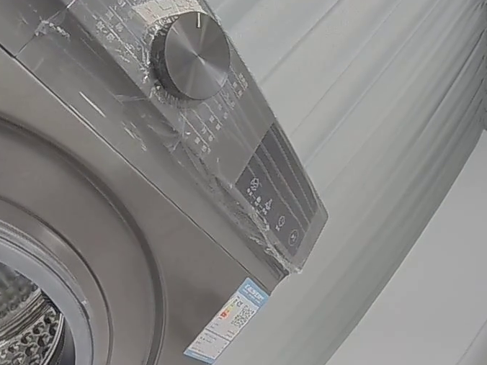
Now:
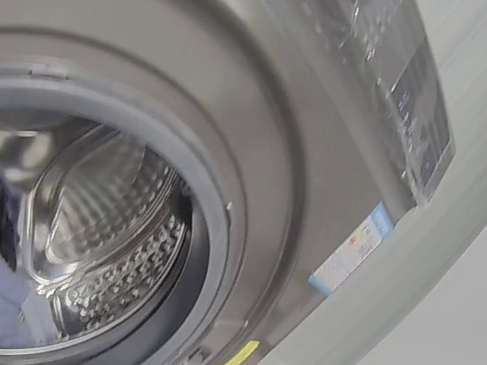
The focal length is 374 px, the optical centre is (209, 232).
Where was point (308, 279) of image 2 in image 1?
[184, 353]
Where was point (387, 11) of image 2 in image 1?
[223, 108]
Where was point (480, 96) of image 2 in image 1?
[386, 137]
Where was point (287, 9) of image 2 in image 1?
[111, 128]
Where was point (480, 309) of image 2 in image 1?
[407, 336]
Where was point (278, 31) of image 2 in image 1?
[105, 148]
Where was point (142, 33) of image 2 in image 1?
out of view
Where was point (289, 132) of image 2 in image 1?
[134, 230]
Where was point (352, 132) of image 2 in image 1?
[201, 221]
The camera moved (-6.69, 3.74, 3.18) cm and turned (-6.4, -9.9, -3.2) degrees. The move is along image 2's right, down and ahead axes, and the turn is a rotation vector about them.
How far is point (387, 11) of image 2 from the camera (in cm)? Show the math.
In image 1: (223, 108)
Lens distortion: too large to triangulate
Depth ≈ 23.6 cm
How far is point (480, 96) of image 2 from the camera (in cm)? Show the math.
In image 1: (386, 137)
Lens distortion: too large to triangulate
Depth ≈ 131.5 cm
